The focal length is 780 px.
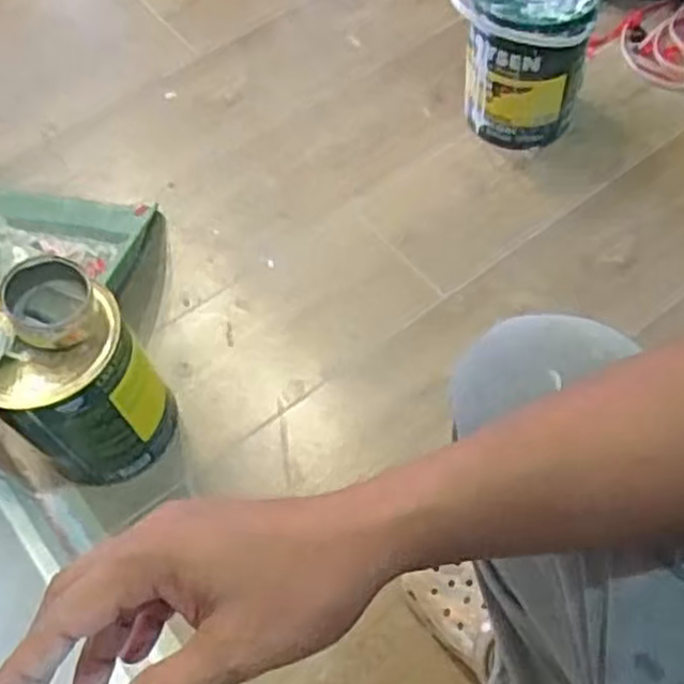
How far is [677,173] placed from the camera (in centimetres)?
112.1

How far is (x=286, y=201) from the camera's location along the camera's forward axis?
45.70 inches

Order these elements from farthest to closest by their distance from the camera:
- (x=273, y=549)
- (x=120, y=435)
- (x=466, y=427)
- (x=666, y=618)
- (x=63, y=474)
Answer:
(x=63, y=474), (x=120, y=435), (x=466, y=427), (x=666, y=618), (x=273, y=549)

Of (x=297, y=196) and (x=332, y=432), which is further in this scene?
(x=297, y=196)

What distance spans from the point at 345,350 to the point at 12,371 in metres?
0.391

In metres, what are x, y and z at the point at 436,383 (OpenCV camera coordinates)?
(0.122, 0.055, 0.984)

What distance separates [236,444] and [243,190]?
406 millimetres

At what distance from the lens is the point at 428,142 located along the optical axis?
3.964ft

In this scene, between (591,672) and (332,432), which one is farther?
(332,432)

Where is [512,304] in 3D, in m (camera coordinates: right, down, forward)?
(0.224, -0.046, 1.010)

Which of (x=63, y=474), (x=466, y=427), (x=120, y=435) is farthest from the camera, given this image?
(x=63, y=474)

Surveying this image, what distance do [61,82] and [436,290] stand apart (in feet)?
2.216

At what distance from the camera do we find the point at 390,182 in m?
1.161

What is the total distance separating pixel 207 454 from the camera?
964 millimetres

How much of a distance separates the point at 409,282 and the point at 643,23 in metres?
0.618

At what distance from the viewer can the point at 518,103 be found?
3.645 feet

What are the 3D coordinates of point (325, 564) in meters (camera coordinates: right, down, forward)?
(-0.006, 0.089, 0.305)

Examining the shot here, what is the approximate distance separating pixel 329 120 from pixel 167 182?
0.258 m

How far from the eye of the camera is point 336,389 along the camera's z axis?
994 mm

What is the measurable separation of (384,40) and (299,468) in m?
0.755

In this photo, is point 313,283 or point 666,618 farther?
point 313,283

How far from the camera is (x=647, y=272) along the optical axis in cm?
102.4

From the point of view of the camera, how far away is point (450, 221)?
112.5 centimetres
